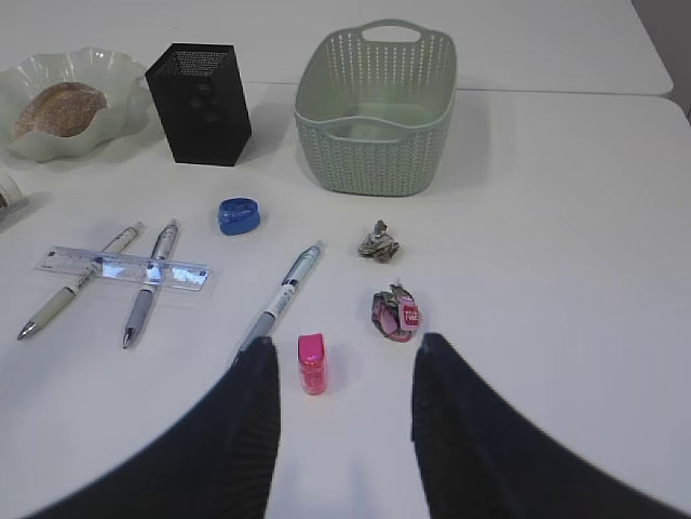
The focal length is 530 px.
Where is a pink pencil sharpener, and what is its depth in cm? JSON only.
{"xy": [310, 345], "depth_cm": 37.8}
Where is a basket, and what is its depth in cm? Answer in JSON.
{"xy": [375, 100], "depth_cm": 67.3}
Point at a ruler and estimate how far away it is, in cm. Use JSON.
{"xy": [123, 267], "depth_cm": 48.4}
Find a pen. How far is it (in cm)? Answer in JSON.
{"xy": [66, 294], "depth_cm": 46.4}
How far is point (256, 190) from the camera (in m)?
0.569
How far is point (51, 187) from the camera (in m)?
0.592
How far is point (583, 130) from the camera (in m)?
0.612
